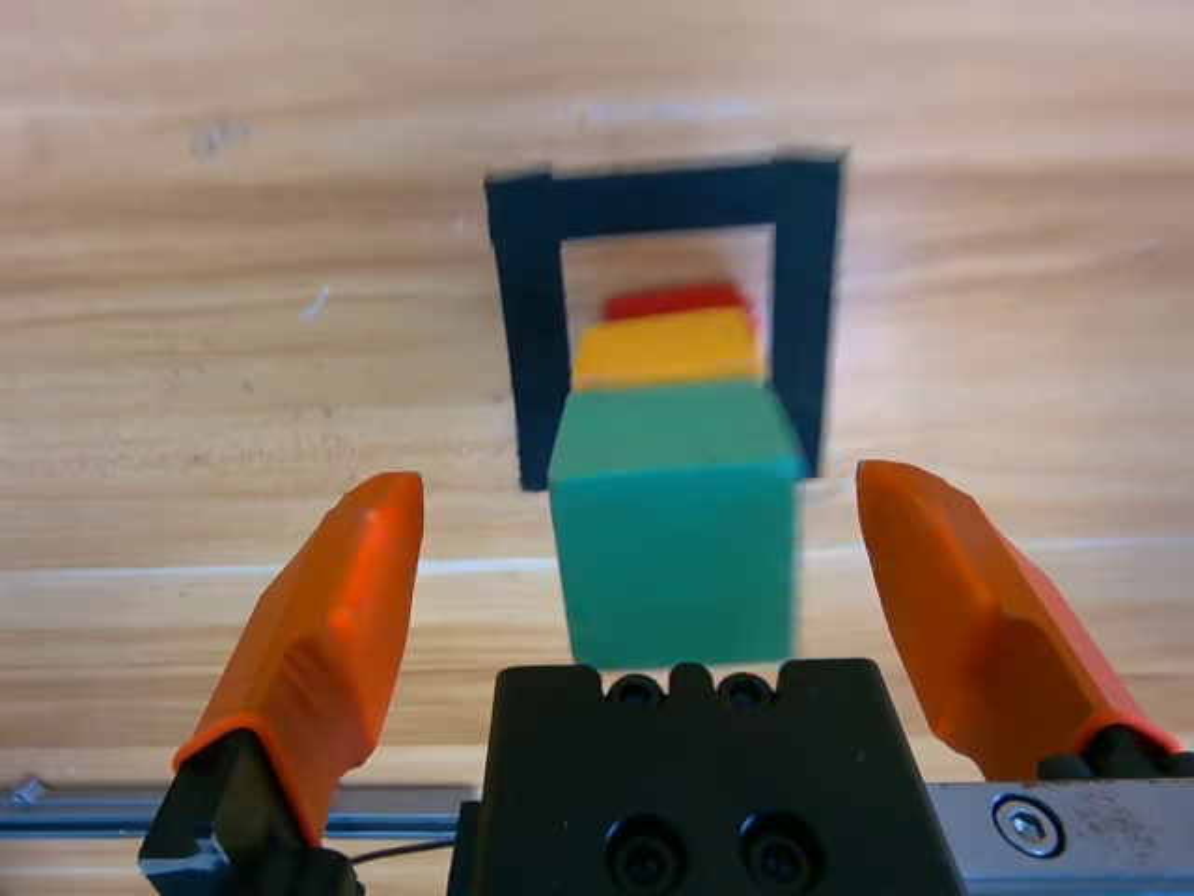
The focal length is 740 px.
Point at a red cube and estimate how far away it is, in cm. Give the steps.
Pixel: (676, 301)
Edges: (615, 298), (753, 306)
Span in pixels = sqrt((753 - 615)^2 + (306 - 298)^2) = 138 px
True span: about 4.2 cm
Distance from the camera = focal length * true span / span in pixels = 740 * 4.2 / 138 = 22.5 cm
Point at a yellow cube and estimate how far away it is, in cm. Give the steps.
Pixel: (666, 348)
Edges: (577, 353), (756, 343)
Span in pixels = sqrt((756 - 577)^2 + (353 - 343)^2) = 179 px
True span: about 4.4 cm
Distance from the camera = focal length * true span / span in pixels = 740 * 4.4 / 179 = 18.2 cm
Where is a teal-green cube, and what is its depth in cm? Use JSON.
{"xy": [676, 514], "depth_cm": 12.6}
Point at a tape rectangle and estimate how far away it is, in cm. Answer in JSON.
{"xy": [527, 357], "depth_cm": 23.5}
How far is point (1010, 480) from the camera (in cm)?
24.5
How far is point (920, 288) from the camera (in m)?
0.220
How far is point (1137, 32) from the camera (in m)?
0.190
